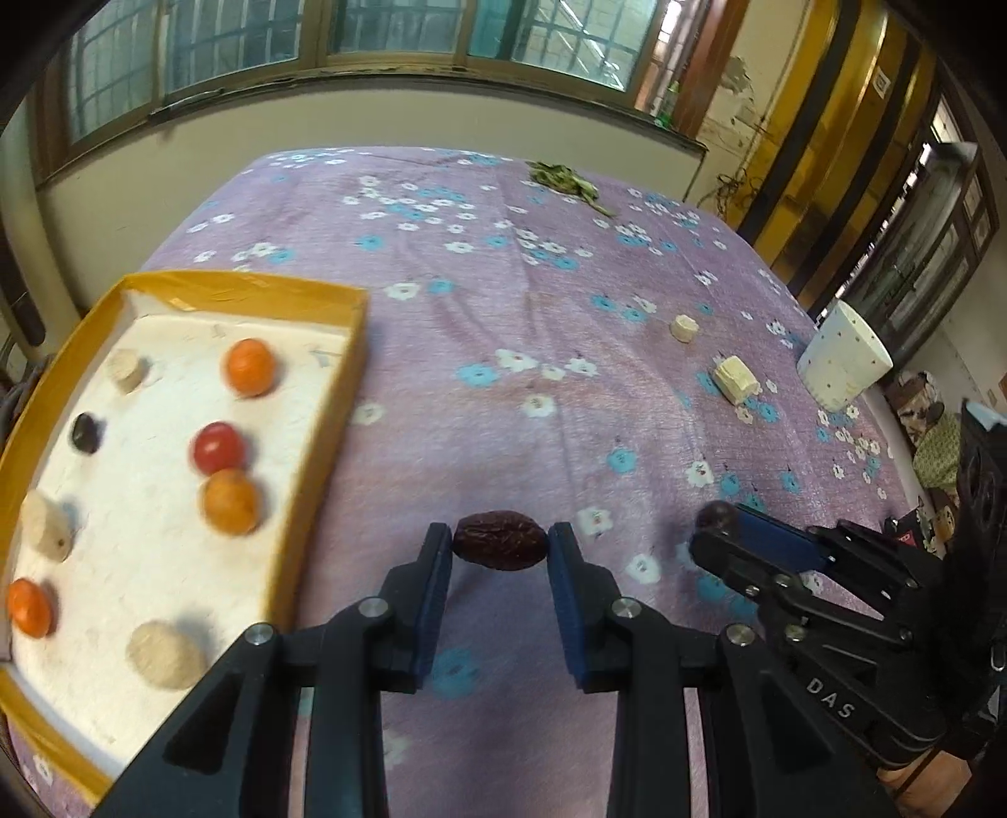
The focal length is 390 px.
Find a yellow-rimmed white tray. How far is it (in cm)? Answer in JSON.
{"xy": [208, 577], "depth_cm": 13.8}
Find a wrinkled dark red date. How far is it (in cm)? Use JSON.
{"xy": [505, 540], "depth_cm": 11.5}
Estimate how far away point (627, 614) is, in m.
0.07
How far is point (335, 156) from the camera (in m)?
0.43
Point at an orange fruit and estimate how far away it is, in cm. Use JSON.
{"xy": [228, 498], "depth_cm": 14.0}
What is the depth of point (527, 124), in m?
0.93
